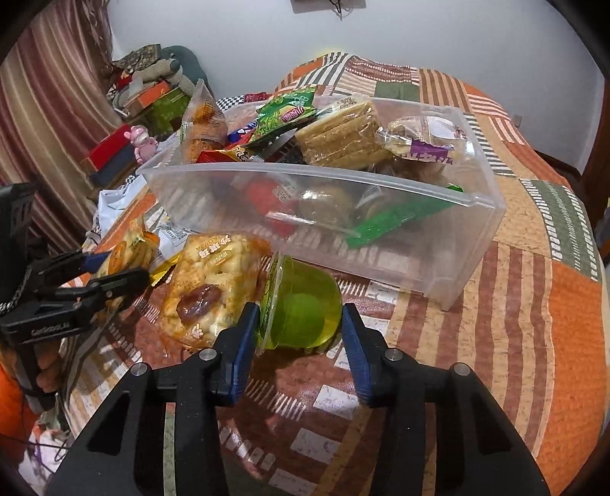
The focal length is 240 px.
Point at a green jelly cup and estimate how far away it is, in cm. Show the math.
Pixel: (301, 298)
Edge pixels: (298, 348), (305, 263)
Span in pixels = sqrt((305 - 298)^2 + (348 - 263)^2) = 85 px
True span: about 4.2 cm
Depth = focal length * true span / span in pixels = 240 * 4.2 / 85 = 11.9 cm
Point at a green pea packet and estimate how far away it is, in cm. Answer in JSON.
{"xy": [289, 111], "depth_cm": 13.6}
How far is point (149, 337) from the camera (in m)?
0.14
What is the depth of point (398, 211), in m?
0.09
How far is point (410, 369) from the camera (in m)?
0.07
